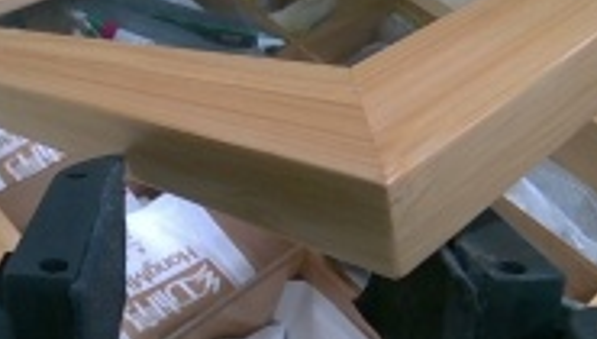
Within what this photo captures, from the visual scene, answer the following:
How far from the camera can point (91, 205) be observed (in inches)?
3.30

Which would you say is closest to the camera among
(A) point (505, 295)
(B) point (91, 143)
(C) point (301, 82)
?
(A) point (505, 295)

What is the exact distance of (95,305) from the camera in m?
0.075

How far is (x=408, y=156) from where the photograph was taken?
7.8 cm

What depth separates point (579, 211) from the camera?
0.931 ft

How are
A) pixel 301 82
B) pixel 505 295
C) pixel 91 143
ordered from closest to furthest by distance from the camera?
pixel 505 295 < pixel 301 82 < pixel 91 143

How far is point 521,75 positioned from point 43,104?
0.282ft

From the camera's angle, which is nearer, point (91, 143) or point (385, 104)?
point (385, 104)

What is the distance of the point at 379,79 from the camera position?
0.095 m

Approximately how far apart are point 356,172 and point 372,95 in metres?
0.017

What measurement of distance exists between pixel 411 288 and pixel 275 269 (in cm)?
12.1

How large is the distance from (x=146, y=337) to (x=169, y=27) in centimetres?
12.4

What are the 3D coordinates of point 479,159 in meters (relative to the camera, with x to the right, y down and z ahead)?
(0.021, -0.001, 0.085)

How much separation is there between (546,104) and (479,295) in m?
0.031

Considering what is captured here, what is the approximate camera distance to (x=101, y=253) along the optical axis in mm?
81

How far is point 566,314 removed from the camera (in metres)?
0.075

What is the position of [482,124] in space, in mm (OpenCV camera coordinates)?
(20, -5, 84)

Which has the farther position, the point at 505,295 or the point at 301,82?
the point at 301,82

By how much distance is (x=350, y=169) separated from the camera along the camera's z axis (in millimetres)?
78

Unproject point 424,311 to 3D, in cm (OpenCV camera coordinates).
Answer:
(1.5, 1.7, 8.8)

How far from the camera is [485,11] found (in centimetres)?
11.0

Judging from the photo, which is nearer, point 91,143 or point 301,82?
point 301,82

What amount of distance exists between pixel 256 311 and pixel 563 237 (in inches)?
4.40
